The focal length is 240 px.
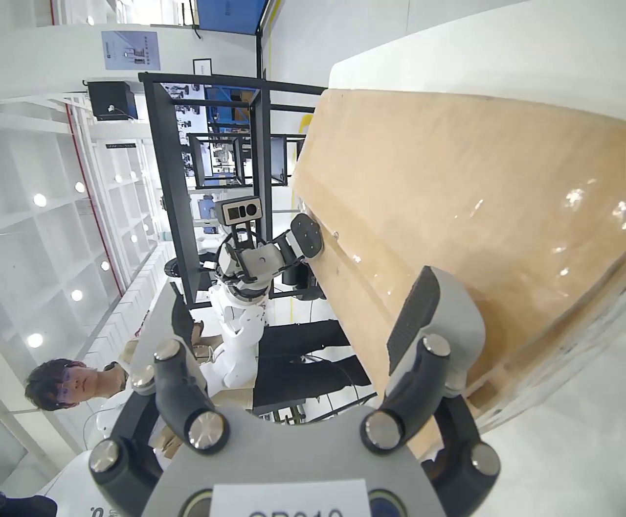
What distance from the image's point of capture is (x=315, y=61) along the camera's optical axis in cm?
163.3

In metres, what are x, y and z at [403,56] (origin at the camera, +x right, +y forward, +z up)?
(0.156, 0.355, 0.312)

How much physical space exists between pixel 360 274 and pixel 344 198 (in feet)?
0.25

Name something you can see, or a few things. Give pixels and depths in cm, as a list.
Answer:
- cardboard (465,197): 11.8 cm

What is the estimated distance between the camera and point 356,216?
19.7 cm

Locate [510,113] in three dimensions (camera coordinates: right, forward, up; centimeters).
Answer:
(9.2, 9.7, 6.2)

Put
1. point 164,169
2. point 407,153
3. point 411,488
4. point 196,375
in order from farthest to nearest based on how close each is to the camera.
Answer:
point 164,169 → point 407,153 → point 196,375 → point 411,488

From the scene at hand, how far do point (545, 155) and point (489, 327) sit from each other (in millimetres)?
77

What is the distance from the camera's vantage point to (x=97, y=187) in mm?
4194

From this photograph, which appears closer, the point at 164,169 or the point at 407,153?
the point at 407,153

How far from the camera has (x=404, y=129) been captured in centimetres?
15.6

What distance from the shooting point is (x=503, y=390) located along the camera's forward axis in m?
0.10

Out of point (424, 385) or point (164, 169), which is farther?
point (164, 169)

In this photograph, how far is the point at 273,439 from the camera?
5.7 cm

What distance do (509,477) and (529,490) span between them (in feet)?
0.09

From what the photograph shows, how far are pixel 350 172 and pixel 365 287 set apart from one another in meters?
0.11

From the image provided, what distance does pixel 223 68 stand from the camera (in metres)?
2.80

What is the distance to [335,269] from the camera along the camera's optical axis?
0.29 m
